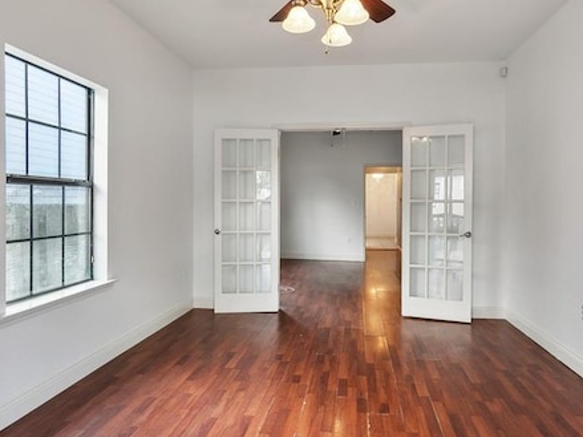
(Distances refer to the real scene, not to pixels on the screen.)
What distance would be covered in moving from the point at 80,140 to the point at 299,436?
2590 millimetres

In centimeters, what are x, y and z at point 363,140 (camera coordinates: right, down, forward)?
(157, -171, 838)

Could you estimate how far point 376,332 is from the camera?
387 centimetres

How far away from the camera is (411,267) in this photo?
173 inches

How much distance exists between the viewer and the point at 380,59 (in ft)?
13.9

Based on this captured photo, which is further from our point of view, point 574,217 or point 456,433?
point 574,217

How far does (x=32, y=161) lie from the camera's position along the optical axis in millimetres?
2561

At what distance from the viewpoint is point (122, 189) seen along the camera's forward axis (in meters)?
3.37

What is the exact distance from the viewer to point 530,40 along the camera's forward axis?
3.58m

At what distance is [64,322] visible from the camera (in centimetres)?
272

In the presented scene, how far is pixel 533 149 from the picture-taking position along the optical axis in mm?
3565

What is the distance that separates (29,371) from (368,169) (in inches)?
298

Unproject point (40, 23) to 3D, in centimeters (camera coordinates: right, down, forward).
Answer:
(-155, -121, 246)

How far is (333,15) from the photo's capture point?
2.24m

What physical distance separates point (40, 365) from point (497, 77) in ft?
16.1

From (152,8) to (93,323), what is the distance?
253cm

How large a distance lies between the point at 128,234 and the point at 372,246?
8257 millimetres

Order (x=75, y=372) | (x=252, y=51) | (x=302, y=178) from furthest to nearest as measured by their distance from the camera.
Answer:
(x=302, y=178), (x=252, y=51), (x=75, y=372)

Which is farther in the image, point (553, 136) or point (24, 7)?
point (553, 136)

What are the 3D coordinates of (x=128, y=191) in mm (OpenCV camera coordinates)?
(-1408, -233, 3439)

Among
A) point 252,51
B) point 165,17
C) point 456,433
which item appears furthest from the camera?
point 252,51

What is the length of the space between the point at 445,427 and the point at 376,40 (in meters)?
3.29

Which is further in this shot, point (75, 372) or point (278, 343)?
point (278, 343)
